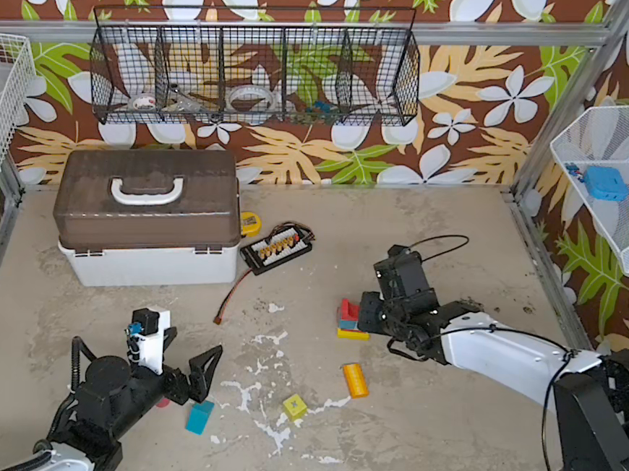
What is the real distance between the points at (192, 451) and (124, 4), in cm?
77.0
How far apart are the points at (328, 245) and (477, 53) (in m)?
0.468
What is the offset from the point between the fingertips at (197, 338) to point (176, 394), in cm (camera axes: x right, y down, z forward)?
-2.5, 6.6, -8.0
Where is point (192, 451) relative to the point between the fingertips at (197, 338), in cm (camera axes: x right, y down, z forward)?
-1.0, 18.8, 2.3
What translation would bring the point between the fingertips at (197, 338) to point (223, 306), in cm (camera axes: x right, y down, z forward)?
3.4, -2.8, 18.5
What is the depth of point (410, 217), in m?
1.186
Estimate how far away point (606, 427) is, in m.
0.460
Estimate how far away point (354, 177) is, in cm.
125.2
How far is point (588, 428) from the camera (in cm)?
45.7
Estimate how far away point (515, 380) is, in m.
0.564
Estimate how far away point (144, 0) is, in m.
0.919
